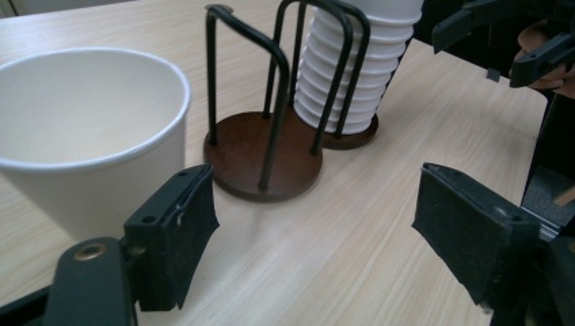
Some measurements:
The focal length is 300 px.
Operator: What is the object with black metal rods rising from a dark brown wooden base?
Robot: A cup holder
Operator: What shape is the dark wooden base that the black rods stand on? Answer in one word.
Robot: Round
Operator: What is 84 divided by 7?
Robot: It is 12
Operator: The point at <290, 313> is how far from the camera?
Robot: ~18.4 cm
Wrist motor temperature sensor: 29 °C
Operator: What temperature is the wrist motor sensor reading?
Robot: The wrist motor sensor reads 29 °C.
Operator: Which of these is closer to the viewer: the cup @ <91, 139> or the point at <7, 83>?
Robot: the point at <7, 83>
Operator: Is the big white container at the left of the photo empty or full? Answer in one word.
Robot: Empty
